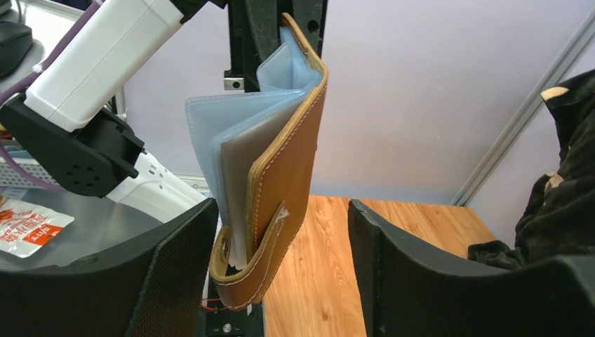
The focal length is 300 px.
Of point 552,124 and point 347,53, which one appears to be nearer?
point 347,53

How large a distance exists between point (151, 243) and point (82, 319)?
0.032m

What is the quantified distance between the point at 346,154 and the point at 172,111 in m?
0.450

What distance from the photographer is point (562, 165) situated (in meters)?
0.589

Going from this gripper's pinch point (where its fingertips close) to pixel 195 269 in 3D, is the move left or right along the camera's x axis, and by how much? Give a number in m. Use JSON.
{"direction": "left", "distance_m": 0.032}

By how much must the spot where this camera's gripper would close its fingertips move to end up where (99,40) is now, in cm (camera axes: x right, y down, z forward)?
(-17.1, -13.4, 12.2)

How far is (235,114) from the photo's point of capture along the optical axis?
0.124 meters

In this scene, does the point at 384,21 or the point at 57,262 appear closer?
the point at 57,262

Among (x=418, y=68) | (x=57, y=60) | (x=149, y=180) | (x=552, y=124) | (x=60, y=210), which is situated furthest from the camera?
(x=552, y=124)

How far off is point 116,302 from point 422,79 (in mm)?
782

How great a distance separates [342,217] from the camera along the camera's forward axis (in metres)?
0.799

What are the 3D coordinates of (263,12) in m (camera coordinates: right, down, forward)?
(-0.019, -0.096, 0.188)

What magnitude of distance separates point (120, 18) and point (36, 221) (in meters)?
0.513

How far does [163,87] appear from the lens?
640 mm

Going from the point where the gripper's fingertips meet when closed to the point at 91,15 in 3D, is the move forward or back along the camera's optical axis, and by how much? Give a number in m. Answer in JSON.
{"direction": "forward", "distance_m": 0.123}

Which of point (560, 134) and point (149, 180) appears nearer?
point (149, 180)

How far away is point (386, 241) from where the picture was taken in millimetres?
91

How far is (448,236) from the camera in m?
0.830

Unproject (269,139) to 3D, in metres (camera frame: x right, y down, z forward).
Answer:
(-0.010, -0.011, 0.121)

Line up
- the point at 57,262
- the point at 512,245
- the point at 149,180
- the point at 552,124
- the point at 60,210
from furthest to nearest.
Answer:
the point at 512,245 → the point at 552,124 → the point at 60,210 → the point at 57,262 → the point at 149,180

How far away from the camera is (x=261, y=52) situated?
19.0 cm

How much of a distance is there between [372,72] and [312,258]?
17.41 inches

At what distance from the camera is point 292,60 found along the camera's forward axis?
17.5cm

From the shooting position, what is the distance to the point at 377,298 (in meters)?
0.096

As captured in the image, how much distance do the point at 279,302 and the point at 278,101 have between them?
0.522m

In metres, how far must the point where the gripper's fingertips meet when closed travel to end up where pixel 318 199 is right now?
0.696

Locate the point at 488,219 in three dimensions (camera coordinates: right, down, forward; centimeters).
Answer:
(59.1, 16.0, 91.2)
